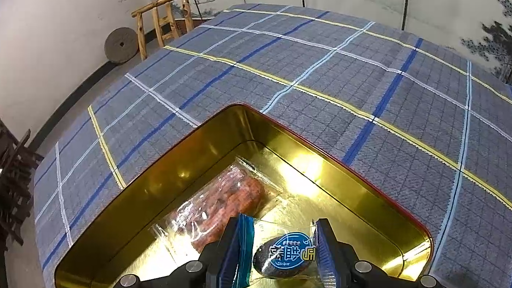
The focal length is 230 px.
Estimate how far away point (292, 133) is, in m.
0.145
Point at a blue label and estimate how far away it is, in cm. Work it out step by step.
Location: (283, 257)
Edge pixels: (269, 259), (312, 242)
Apparent size = √((312 − 269)² + (259 − 242)²) = 46 px
Real size ≈ 2.2 cm
Distance = focal length × real size / apparent size = 230 × 2.2 / 46 = 11.0 cm
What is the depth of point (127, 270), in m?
0.150
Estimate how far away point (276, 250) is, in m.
0.102
